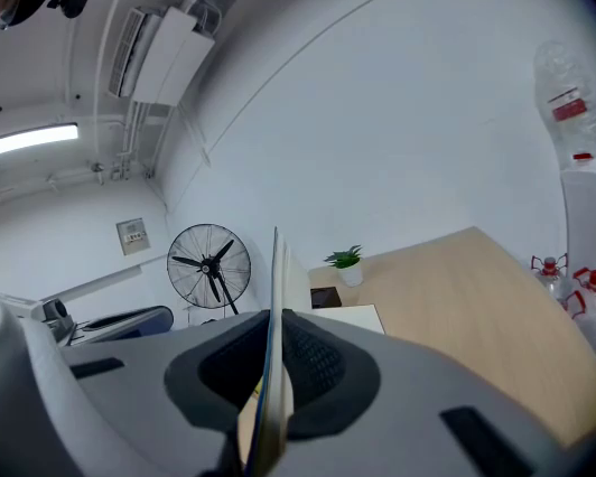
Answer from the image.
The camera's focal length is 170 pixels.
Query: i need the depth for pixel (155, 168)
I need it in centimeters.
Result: Depth: 224.5 centimeters.
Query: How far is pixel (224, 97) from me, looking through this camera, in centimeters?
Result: Roughly 115.0 centimeters.
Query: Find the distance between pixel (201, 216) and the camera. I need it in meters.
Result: About 1.830 meters.
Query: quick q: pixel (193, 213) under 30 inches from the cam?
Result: nope
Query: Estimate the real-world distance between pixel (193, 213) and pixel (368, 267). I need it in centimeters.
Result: Straight line: 207.0 centimeters.
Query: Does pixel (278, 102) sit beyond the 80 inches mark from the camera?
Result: nope
